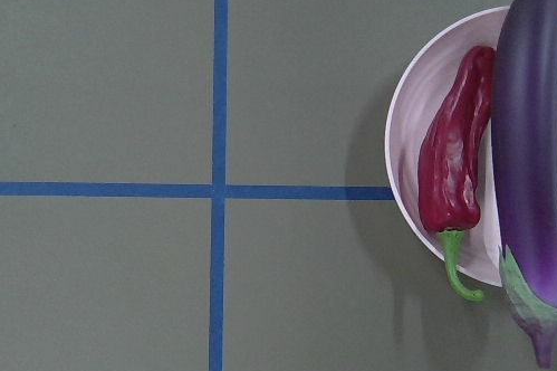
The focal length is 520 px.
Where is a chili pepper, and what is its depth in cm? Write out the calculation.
Position in the image: (454, 144)
Endpoints: (447, 270), (458, 66)
Size in pixels = √((458 - 447)² + (270 - 66)²) = 204 px
Physical size ≈ 14.5 cm
Depth = focal length × physical size / size in pixels = 520 × 14.5 / 204 = 37.0 cm
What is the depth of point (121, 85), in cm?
38.8
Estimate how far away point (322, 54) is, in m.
0.39
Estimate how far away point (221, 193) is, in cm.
38.6
